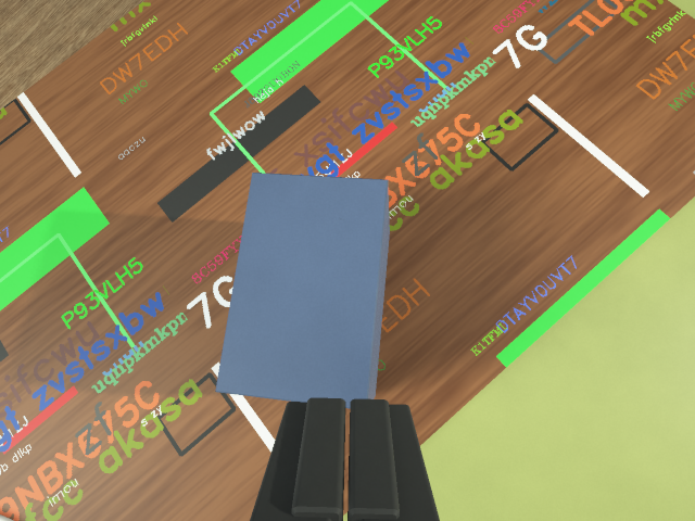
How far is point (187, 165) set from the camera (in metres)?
0.26

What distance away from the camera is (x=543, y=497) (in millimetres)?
196

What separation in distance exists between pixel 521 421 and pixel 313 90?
0.22 meters

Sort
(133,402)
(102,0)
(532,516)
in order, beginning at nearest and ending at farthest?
1. (532,516)
2. (133,402)
3. (102,0)

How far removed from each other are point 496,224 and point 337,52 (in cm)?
14.4

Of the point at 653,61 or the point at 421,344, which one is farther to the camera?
the point at 653,61

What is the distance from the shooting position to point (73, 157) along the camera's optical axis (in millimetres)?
265

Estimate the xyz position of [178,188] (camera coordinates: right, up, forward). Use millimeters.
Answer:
(-100, 43, 252)

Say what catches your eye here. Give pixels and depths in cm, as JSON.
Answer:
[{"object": "block", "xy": [307, 290], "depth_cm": 15.8}]

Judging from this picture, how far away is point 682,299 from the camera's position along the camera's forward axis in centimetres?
21.0

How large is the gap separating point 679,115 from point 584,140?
0.169ft

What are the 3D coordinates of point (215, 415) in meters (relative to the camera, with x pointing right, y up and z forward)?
(-0.068, -0.080, 0.219)

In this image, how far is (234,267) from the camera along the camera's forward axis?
0.777ft

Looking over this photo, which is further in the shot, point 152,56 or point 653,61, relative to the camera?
point 152,56

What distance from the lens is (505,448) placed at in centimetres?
20.2

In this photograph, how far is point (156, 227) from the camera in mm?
248

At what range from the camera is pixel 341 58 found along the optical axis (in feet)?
0.86

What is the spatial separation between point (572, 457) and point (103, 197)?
290 millimetres
